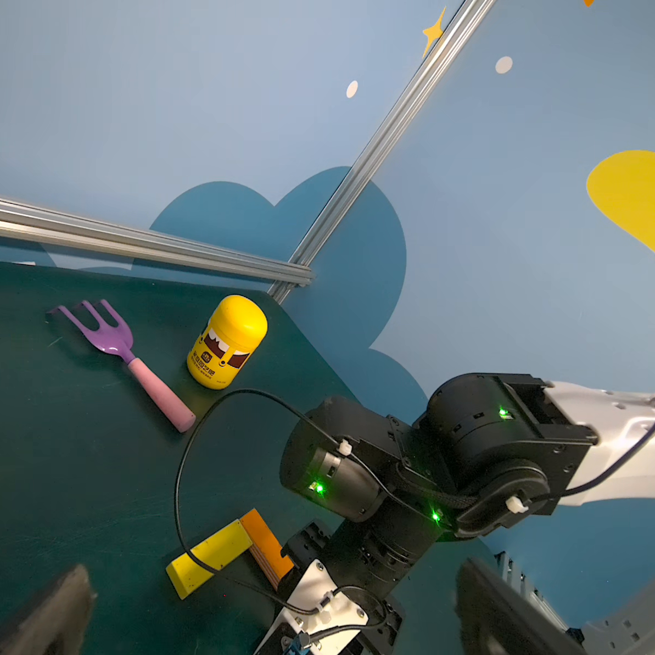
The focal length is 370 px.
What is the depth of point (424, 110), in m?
0.68
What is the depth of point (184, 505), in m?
0.36
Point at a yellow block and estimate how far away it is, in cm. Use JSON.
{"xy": [218, 550], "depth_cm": 34.0}
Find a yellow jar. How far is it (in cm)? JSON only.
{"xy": [236, 328], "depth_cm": 44.8}
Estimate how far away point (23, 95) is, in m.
0.36
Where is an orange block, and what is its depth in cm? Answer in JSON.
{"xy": [266, 550], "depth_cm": 36.9}
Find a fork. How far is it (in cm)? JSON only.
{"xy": [112, 339], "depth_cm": 42.5}
